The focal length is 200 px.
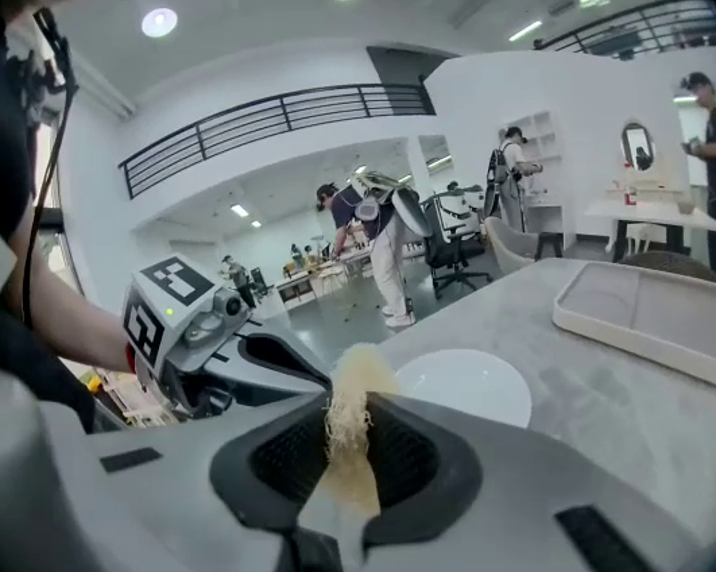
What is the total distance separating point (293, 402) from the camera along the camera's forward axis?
0.298ft

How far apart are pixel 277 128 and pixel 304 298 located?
9.736ft

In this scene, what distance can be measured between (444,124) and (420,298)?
3643mm

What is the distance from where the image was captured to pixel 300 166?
11.004ft

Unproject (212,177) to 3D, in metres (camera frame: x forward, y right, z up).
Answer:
(2.528, -2.243, 1.699)

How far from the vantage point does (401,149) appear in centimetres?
373.3

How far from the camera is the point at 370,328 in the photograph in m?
2.08

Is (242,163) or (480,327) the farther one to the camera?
(242,163)

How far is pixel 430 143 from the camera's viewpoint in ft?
12.32

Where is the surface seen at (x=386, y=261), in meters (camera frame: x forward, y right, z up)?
(1.589, 0.223, 0.197)

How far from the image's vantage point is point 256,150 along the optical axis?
8.675 feet

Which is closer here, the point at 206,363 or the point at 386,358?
the point at 206,363

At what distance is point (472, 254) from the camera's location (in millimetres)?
1817

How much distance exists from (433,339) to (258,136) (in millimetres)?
3878

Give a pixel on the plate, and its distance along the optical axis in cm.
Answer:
(468, 383), 19.5 cm

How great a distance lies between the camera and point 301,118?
9.198 feet

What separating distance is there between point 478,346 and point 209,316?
0.31 metres
